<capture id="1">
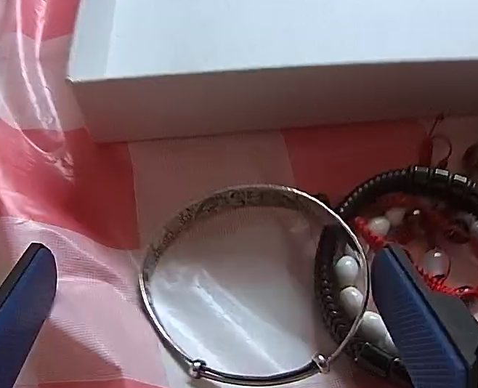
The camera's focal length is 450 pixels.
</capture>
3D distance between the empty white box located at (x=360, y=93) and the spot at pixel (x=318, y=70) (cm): 2
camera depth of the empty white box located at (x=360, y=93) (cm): 15
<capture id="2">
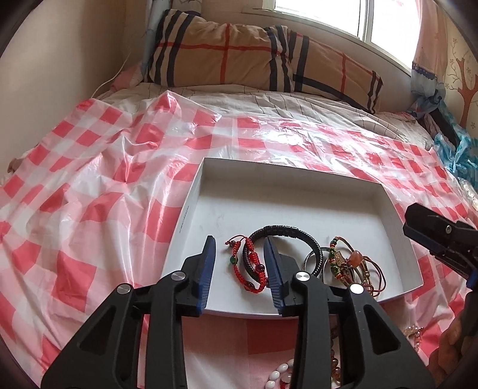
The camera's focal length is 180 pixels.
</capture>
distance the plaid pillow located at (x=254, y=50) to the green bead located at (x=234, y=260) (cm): 77
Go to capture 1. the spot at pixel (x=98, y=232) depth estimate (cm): 14
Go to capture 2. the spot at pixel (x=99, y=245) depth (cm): 15
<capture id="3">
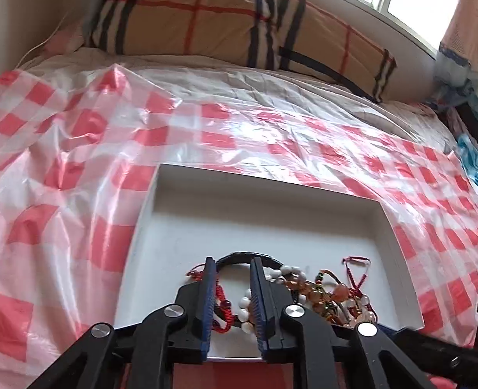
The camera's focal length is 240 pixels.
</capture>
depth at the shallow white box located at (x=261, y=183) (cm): 27
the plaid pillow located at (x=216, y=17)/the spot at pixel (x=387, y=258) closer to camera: spot at pixel (x=387, y=258)
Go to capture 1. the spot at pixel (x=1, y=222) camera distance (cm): 14
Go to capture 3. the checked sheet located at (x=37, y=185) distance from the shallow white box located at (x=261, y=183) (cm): 28
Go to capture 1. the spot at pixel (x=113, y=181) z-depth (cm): 16
